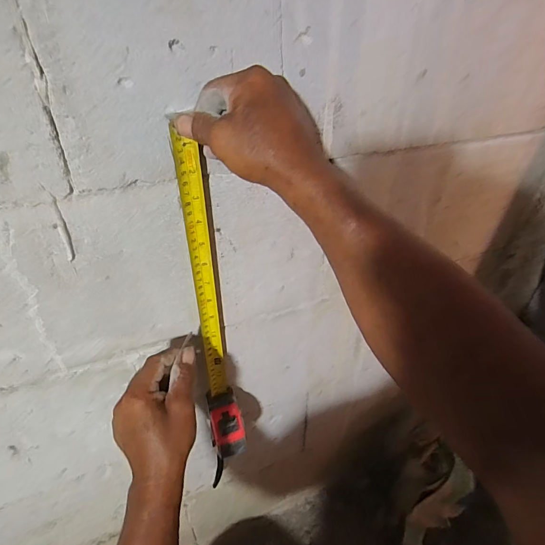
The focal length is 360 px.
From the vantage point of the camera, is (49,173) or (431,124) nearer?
(49,173)

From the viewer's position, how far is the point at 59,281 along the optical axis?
1.112 feet

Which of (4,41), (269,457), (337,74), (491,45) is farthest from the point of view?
(269,457)

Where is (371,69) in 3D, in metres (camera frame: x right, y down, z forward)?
(0.097, -0.199, 0.350)

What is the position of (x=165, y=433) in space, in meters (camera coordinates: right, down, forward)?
(-0.099, 0.150, 0.331)

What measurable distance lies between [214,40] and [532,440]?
0.342 m

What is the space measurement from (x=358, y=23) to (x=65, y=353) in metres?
0.437

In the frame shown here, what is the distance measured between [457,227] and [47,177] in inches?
20.68

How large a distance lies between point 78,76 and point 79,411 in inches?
14.64

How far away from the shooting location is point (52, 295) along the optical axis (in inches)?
13.57

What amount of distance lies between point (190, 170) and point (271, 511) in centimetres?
84.2

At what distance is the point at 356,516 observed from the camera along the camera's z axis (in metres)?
0.811

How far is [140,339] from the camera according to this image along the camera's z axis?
1.363 feet

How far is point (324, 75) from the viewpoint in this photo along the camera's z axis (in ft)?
1.101

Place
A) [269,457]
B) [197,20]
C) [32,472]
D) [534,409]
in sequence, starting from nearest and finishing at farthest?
[534,409] → [197,20] → [32,472] → [269,457]

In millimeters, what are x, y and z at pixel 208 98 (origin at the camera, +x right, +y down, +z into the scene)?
(-51, -136, 280)

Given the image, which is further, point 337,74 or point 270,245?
point 270,245

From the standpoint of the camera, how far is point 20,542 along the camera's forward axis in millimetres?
527

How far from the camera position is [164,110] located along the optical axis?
0.297m

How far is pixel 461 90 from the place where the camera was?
1.348 feet

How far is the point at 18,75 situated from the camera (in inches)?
9.85

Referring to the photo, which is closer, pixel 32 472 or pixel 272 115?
pixel 272 115

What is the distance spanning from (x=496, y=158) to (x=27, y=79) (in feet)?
1.787
